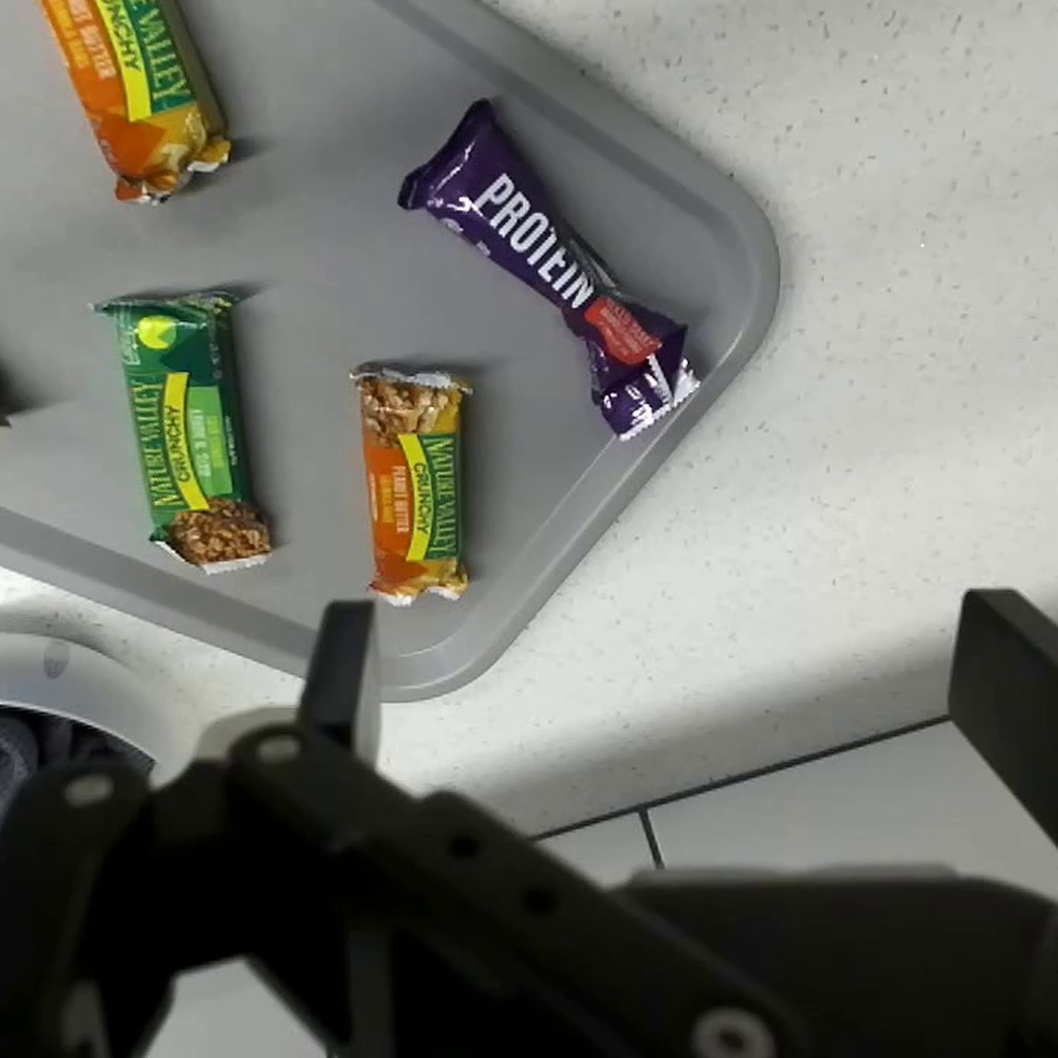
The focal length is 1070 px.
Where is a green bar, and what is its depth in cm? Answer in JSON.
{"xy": [190, 434], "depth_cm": 44.2}
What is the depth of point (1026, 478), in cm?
54.0
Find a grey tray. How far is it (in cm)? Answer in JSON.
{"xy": [309, 252], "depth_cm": 42.7}
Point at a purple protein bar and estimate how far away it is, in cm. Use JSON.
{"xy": [550, 272], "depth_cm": 41.0}
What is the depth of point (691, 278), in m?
0.454
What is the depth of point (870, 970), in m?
0.084
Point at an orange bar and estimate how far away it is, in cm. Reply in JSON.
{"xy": [415, 484], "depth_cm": 46.5}
